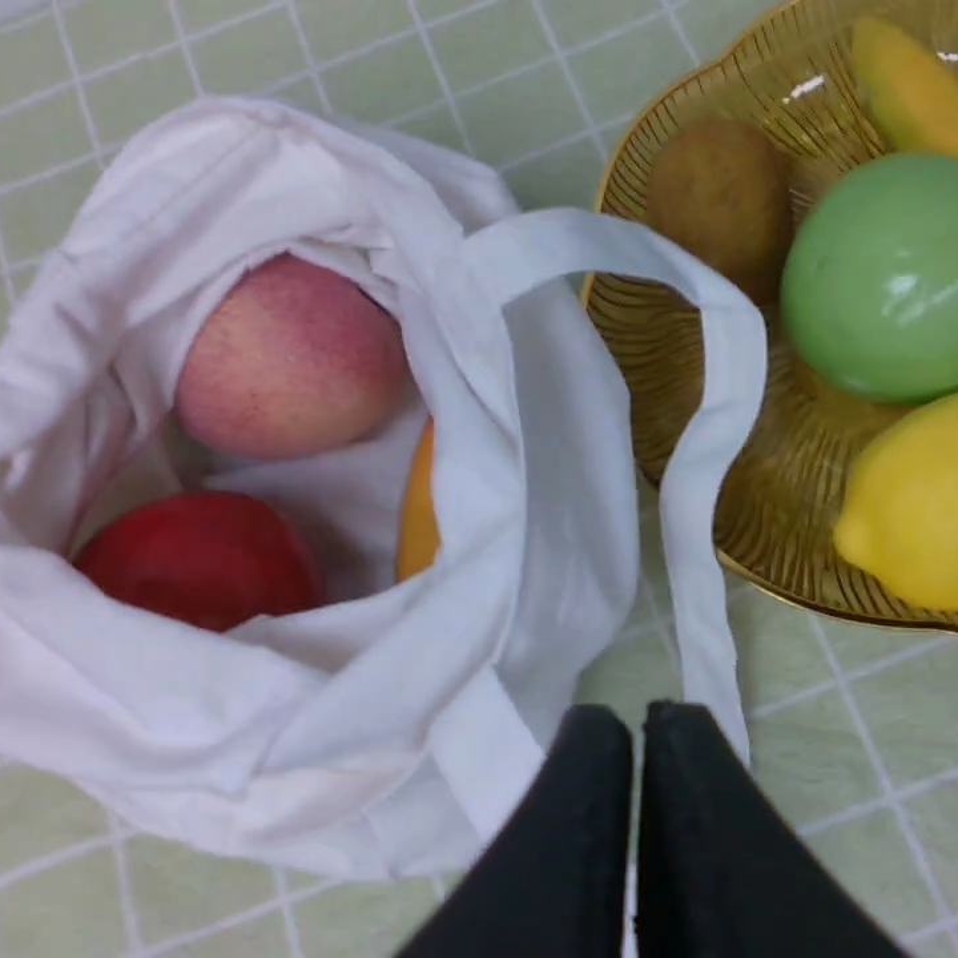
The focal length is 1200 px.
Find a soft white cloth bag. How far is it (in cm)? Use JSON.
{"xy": [284, 717], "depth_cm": 28.3}
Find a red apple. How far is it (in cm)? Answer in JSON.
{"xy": [200, 556], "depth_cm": 34.6}
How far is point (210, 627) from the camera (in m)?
0.335
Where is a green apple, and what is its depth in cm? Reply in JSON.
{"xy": [909, 272], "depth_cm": 35.5}
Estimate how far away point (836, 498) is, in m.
0.407
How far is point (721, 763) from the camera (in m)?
0.101
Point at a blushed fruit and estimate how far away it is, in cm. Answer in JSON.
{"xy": [292, 355], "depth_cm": 37.4}
